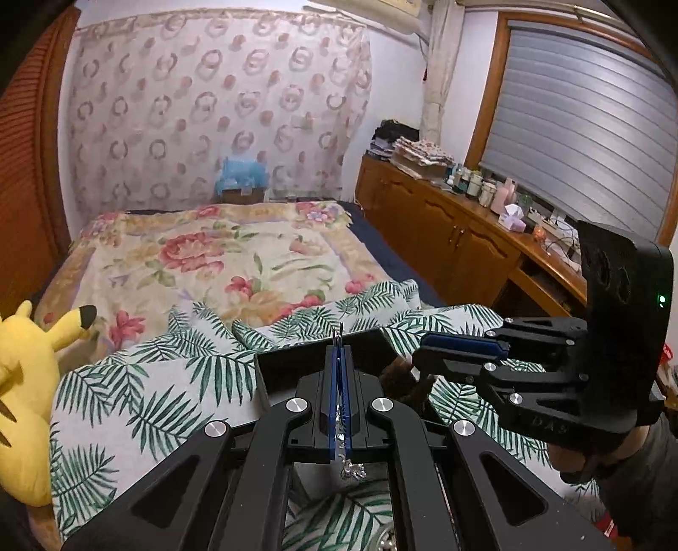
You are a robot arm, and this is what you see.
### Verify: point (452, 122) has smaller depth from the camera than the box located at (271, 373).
nope

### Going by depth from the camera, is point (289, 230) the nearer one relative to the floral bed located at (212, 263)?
nope

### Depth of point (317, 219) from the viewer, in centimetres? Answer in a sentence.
The camera is separated from point (317, 219) by 126.0 cm.

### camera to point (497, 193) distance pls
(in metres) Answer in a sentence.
Along the camera's viewing axis, point (497, 193) is 1.276 m out.

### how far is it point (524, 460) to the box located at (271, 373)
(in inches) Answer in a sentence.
The box located at (271, 373) lies at a distance from point (524, 460) of about 12.5 in.

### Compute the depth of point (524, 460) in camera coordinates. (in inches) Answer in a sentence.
The distance from the camera to point (524, 460) is 8.0 in.

